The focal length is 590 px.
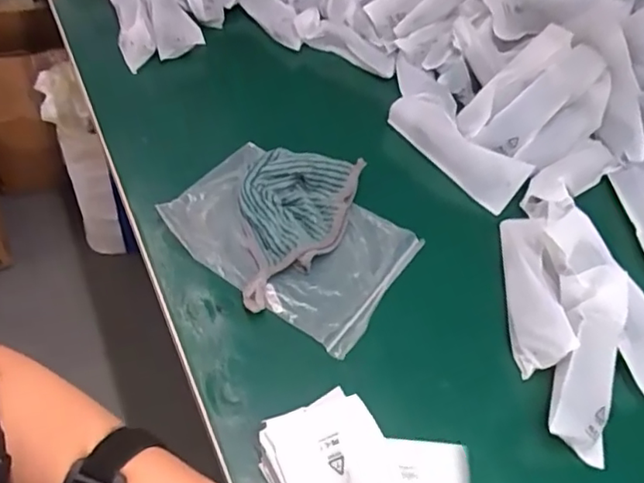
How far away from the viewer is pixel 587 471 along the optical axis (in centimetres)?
43.6

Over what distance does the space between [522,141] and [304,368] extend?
0.35m

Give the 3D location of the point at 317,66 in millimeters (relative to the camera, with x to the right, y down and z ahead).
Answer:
(-6, -216, 726)

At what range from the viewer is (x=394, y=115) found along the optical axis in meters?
0.64

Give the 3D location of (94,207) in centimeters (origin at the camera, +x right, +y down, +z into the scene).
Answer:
(-51.9, -7.8, 132.2)

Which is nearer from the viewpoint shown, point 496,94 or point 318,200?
point 318,200

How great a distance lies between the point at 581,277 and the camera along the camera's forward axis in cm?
49.0

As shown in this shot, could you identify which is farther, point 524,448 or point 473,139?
point 473,139

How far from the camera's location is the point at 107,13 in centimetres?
72.9

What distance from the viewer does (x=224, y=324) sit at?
0.47 meters

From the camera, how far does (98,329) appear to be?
1.56m

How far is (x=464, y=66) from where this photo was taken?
0.68 metres

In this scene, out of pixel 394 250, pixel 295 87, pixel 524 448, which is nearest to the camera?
pixel 524 448

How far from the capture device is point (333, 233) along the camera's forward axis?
535 millimetres

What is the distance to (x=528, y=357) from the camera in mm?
472

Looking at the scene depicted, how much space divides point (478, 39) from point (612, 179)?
0.21 meters

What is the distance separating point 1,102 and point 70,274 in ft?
1.55

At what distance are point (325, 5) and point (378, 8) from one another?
0.08 metres

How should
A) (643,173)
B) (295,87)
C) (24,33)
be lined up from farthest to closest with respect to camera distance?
(24,33), (295,87), (643,173)

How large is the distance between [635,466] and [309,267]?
28.7 cm

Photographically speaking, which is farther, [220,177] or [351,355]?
[220,177]

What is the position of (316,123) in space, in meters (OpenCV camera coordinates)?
(-0.007, -0.147, 0.734)

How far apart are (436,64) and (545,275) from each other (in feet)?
0.95
